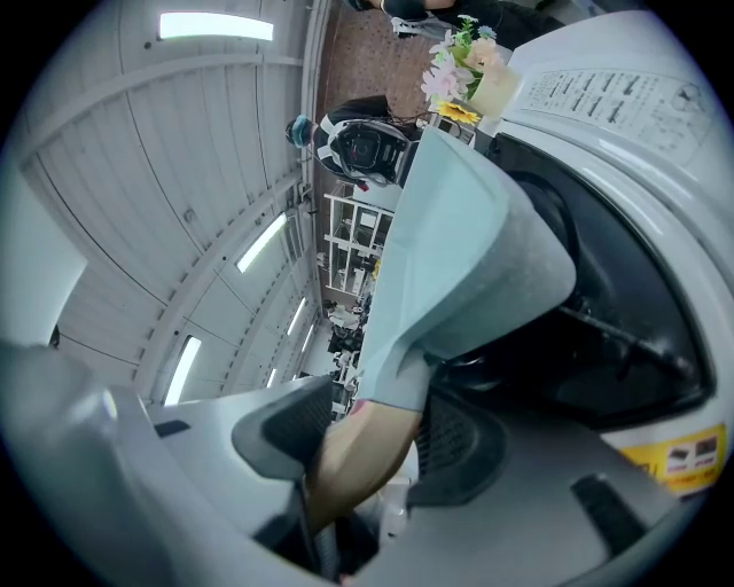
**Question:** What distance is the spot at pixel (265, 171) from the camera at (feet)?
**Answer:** 7.3

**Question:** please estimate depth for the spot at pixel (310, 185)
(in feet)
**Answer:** 10.4

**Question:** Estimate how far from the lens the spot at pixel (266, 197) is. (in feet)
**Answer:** 7.9

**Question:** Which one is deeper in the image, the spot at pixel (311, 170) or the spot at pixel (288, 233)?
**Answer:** spot at pixel (288, 233)

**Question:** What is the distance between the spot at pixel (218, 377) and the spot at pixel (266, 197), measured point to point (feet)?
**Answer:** 11.1

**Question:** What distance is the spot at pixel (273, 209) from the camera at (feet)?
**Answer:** 9.4

